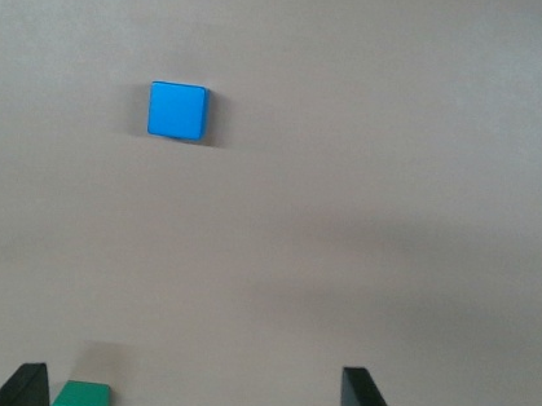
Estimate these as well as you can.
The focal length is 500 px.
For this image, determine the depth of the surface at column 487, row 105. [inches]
Approximately 20.4 inches.
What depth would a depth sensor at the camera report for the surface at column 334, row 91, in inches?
Approximately 20.0 inches.
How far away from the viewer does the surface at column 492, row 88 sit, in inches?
Approximately 20.3 inches.
